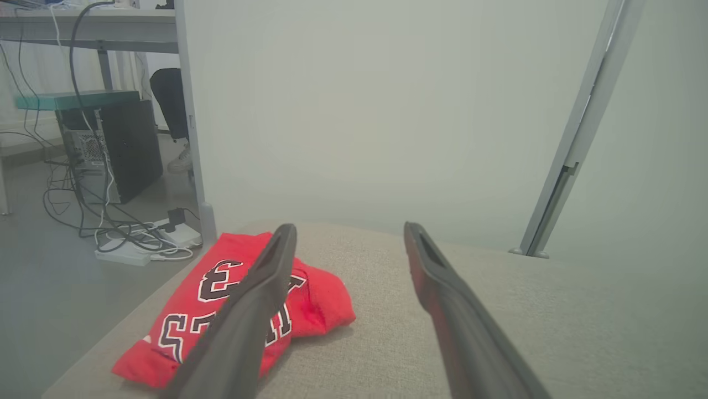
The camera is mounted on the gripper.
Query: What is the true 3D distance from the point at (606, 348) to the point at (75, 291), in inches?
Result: 49
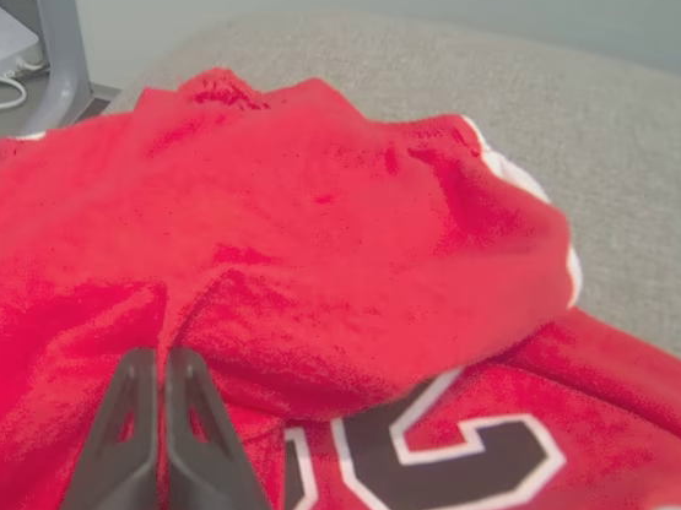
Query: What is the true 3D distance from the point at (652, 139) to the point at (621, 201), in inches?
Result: 2
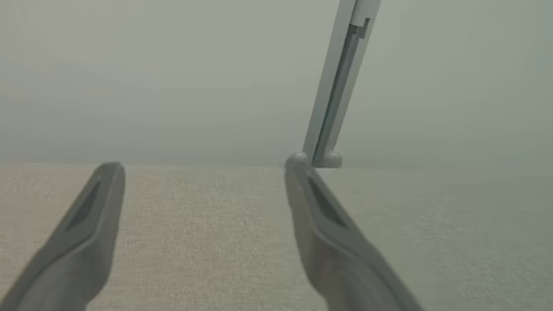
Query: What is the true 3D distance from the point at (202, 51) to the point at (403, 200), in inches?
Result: 15
